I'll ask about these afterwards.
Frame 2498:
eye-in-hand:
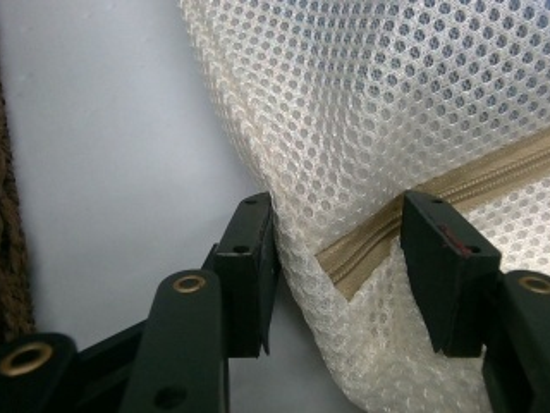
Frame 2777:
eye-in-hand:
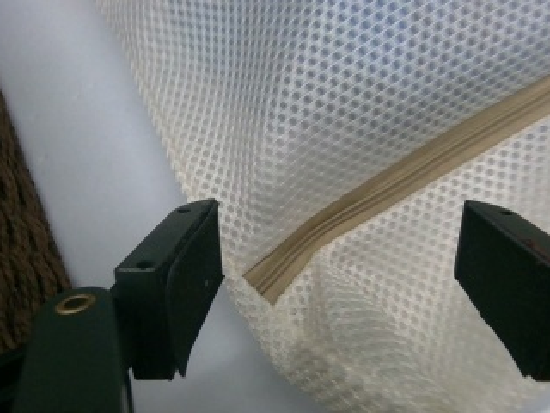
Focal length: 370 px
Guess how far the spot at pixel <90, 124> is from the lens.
201 millimetres.
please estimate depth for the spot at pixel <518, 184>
127 millimetres.
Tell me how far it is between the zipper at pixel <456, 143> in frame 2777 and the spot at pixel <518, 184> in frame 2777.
26 millimetres.
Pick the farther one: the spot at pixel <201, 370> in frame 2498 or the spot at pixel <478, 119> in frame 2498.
The spot at pixel <478, 119> in frame 2498.
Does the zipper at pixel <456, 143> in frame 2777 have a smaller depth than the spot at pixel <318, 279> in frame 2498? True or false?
False.
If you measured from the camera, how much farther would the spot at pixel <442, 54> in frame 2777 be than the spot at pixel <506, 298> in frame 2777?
51 millimetres.
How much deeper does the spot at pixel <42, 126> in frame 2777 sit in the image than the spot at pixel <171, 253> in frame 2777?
132 millimetres.
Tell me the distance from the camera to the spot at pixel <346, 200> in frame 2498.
89 millimetres.
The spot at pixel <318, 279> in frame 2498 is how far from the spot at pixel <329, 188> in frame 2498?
23 millimetres.
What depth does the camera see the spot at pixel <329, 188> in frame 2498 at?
90 millimetres.
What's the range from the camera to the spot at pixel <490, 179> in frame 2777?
131 millimetres.
